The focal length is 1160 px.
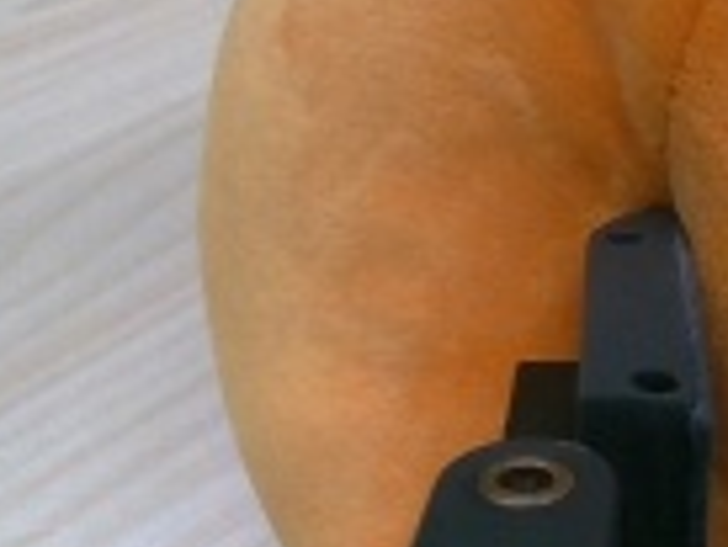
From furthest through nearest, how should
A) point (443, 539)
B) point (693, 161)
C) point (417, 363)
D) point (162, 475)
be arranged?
point (162, 475) → point (417, 363) → point (693, 161) → point (443, 539)

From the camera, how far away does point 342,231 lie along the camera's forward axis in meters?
0.11

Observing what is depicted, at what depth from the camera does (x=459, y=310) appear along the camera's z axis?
0.357 feet

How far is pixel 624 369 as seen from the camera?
0.252ft

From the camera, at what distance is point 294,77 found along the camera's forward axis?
0.11 m

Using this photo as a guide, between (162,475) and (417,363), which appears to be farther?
(162,475)

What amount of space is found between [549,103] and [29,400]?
0.14 metres

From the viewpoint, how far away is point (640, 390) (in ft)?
0.25

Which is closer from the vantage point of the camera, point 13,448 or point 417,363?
point 417,363

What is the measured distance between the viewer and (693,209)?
91 millimetres

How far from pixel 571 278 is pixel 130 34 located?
20.3 centimetres

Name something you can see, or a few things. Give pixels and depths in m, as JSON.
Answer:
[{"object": "orange plush toy", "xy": [688, 66], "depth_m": 0.089}]

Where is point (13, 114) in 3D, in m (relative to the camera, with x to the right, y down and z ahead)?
(-0.072, -0.034, 0.268)

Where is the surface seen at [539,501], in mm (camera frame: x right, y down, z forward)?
(11, 14, 69)

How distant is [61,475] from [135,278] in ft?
0.14

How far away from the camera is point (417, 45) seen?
0.11 metres

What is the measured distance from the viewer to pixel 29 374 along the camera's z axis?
0.712ft

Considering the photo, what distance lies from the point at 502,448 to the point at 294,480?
0.06 m
